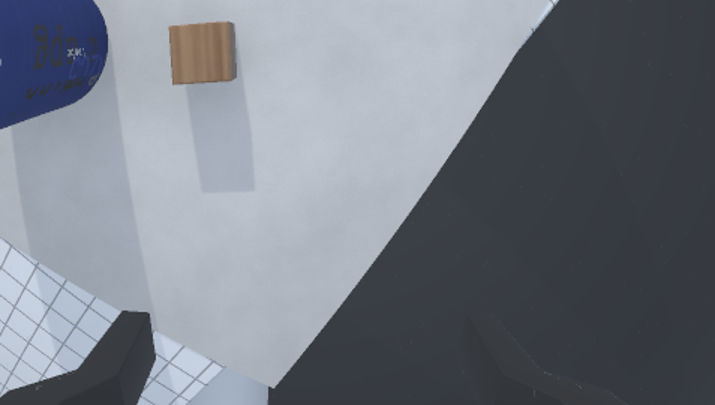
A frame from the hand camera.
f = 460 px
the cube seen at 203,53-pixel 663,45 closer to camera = the cube seen at 203,53
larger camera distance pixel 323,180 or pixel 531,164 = pixel 531,164
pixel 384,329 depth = 107.2 cm
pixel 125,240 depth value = 23.5 cm
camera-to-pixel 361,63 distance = 22.2 cm
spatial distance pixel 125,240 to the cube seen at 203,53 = 11.8 cm
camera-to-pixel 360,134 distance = 23.4 cm
